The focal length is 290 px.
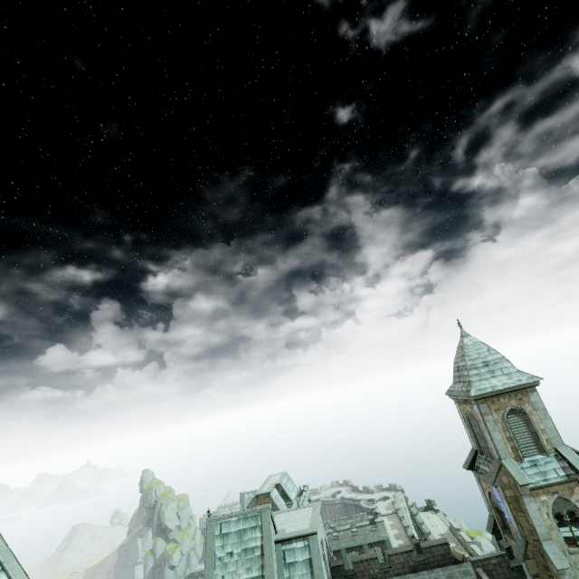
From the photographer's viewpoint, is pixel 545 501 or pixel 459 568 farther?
pixel 459 568

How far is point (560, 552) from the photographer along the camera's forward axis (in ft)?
63.8

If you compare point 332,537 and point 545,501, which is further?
point 332,537

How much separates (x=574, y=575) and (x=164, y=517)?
84.4 meters

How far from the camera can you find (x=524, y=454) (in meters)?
22.4

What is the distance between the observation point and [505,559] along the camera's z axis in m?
22.2

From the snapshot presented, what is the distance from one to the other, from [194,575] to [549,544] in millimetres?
78449

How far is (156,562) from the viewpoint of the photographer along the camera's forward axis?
70750mm

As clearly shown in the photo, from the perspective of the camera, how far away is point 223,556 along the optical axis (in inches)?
901

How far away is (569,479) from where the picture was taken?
20750 mm

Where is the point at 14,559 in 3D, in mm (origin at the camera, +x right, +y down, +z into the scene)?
(-18778, 18408, 19734)

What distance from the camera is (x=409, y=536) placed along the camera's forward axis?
4681 cm

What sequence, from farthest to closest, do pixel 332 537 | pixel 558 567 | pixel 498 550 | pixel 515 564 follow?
pixel 332 537 > pixel 498 550 > pixel 515 564 > pixel 558 567

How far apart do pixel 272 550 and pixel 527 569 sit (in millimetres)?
18113

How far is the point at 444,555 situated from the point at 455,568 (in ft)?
3.37

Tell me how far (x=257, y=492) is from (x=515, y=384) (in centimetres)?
3728

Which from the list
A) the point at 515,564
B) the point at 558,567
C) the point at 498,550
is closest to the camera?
the point at 558,567

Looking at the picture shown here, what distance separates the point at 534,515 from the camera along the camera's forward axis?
67.2 ft

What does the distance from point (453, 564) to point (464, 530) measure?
52554 mm

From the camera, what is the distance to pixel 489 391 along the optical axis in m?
23.6

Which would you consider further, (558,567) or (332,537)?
(332,537)

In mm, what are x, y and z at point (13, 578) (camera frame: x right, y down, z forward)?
(-17960, 18783, 18812)

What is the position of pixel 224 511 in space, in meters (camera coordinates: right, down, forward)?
(-16.87, 57.92, 75.50)
